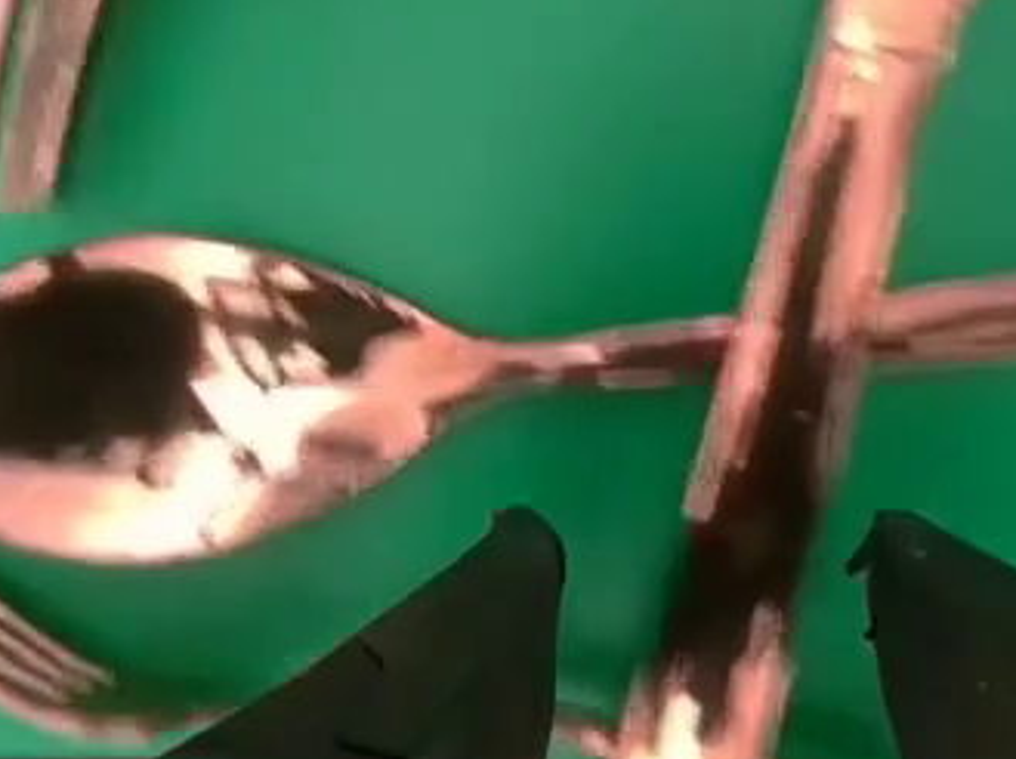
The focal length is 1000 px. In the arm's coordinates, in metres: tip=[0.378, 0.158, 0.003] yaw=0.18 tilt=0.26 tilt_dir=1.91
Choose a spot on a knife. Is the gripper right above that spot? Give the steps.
Knife: pixel (785, 405)
Where the gripper would land: (730, 555)
Error right in the image: about 0.006 m
Error up in the image: about 0.017 m
Image right, in the arm's axes = (cos(yaw), sin(yaw)) = (cos(0.18), sin(0.18)) = (0.984, 0.179)
Image up, in the arm's axes = (-sin(yaw), cos(yaw)) = (-0.179, 0.984)
Move = error right * image right + error up * image up = 0.006 * (0.984, 0.179) + 0.017 * (-0.179, 0.984) = (0.003, 0.018) m
New position = tip + move = (0.378, 0.158) + (0.003, 0.018) = (0.381, 0.176) m
Distance to move = sqrt(0.003^2 + 0.018^2) = 0.018 m
Lined up (within 0.02 m)? 0.018 < 0.02, so yes
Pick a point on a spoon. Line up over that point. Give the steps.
Spoon: pixel (171, 399)
Where the gripper would land: (730, 555)
Error right in the image: about -0.057 m
Error up in the image: about 0.018 m
Image right, in the arm's axes = (cos(yaw), sin(yaw)) = (cos(0.18), sin(0.18)) = (0.984, 0.179)
Image up, in the arm's axes = (-sin(yaw), cos(yaw)) = (-0.179, 0.984)
Move = error right * image right + error up * image up = -0.057 * (0.984, 0.179) + 0.018 * (-0.179, 0.984) = (-0.059, 0.008) m
New position = tip + move = (0.378, 0.158) + (-0.059, 0.008) = (0.319, 0.166) m
Distance to move = sqrt((-0.059)^2 + 0.008^2) = 0.060 m
Lined up already (within 0.02 m)? 0.060 >= 0.02, so no
